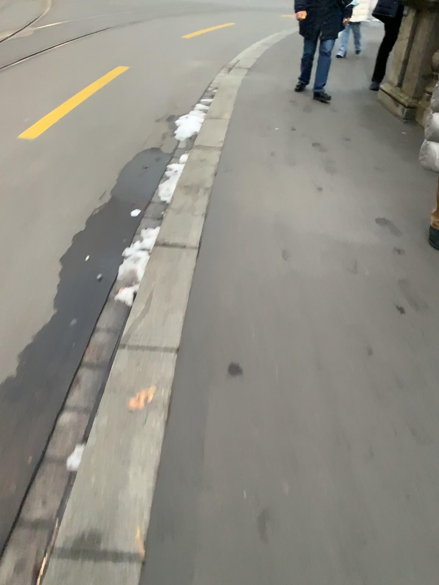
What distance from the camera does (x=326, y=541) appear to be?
4.30ft

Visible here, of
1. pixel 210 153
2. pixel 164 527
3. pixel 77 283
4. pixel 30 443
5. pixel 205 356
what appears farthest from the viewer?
pixel 210 153

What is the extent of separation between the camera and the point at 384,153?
3936 mm

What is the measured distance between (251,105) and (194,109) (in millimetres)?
584

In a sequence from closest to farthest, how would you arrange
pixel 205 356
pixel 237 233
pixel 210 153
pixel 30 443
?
pixel 30 443 → pixel 205 356 → pixel 237 233 → pixel 210 153

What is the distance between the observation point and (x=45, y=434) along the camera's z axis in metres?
1.67

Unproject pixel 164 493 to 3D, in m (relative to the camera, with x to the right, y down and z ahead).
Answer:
(-0.16, 0.60, 1.40)

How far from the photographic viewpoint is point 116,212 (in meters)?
3.07

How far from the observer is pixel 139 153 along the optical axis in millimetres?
3943

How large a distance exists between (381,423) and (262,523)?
567mm

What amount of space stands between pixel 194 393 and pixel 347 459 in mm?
560

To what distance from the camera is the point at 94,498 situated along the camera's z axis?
4.57 ft

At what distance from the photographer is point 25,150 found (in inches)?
151

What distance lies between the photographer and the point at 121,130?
439 centimetres

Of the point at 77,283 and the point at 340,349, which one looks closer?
the point at 340,349

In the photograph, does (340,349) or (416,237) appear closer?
(340,349)

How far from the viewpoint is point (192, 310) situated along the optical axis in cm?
212

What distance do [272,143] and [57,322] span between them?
8.37ft

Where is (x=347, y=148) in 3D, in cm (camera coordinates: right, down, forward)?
(106, -113, 397)

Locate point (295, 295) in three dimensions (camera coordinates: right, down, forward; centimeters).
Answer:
(36, 4, 225)

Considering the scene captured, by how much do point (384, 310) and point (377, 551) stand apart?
1.12 metres

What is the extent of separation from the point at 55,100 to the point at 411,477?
191 inches

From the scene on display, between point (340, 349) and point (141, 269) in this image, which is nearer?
point (340, 349)
